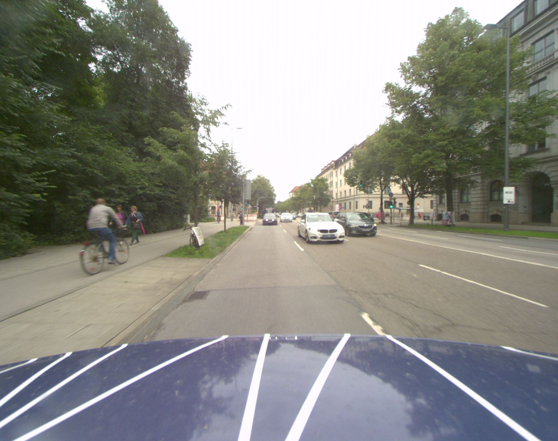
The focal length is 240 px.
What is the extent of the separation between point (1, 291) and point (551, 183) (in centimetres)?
3449

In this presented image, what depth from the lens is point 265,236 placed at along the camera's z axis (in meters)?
16.6

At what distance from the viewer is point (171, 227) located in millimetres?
18028

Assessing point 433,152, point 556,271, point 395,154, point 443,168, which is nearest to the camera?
point 556,271

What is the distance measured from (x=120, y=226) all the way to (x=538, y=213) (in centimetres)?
3502

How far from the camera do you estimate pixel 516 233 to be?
2053cm

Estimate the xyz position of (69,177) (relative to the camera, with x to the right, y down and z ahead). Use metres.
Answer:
(-9.47, -1.92, 10.17)

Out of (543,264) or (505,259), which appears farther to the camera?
(505,259)

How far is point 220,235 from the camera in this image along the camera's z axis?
15.2 metres

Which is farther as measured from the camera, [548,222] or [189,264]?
[548,222]

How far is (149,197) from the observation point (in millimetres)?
15108

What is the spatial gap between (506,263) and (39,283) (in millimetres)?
12771

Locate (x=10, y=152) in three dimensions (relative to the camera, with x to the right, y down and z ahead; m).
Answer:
(-8.26, -2.07, 6.80)

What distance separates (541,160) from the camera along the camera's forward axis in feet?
75.3

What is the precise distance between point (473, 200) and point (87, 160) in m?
38.3

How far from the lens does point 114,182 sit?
38.2 ft

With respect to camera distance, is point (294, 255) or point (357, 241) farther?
point (357, 241)

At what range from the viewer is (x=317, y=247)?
39.9 feet

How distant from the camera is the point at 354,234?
1488 cm

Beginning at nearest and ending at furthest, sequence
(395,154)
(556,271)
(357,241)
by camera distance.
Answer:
(556,271) < (357,241) < (395,154)

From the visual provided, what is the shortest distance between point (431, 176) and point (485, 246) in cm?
1743

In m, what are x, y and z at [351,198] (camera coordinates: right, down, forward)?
(22.18, -6.75, 74.35)

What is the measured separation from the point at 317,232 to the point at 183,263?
693 cm
